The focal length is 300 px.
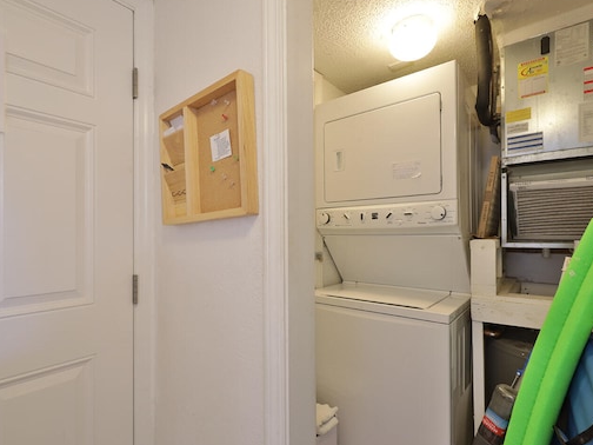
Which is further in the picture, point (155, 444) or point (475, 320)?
point (475, 320)

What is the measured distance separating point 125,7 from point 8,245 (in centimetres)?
100

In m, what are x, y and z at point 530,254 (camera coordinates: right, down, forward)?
(1.60, 0.23, 2.06)

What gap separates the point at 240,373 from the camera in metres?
0.87

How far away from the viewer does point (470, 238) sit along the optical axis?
5.49ft

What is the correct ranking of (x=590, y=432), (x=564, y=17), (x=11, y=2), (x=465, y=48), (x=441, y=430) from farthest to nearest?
1. (x=465, y=48)
2. (x=564, y=17)
3. (x=441, y=430)
4. (x=11, y=2)
5. (x=590, y=432)

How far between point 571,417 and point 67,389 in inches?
60.8

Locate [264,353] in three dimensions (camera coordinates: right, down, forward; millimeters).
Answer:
(-92, 374, 819)

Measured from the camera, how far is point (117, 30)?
1.17 metres

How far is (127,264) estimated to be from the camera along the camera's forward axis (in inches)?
45.6

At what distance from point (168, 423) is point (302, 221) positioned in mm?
980

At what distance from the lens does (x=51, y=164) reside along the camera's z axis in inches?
38.4

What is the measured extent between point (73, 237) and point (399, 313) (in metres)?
1.42

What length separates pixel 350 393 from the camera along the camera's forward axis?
1.57 meters

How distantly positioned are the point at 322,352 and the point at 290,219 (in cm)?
121

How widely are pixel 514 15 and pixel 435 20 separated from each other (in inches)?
16.2

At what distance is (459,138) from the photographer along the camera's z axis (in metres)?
1.57

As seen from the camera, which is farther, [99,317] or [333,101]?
[333,101]

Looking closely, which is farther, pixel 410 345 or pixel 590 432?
pixel 410 345

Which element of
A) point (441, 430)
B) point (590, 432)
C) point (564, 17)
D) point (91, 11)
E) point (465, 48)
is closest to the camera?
point (590, 432)

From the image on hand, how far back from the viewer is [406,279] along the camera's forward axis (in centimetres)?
185

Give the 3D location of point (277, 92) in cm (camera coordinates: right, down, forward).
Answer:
(-5, -35, 82)

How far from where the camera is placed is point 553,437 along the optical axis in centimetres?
83
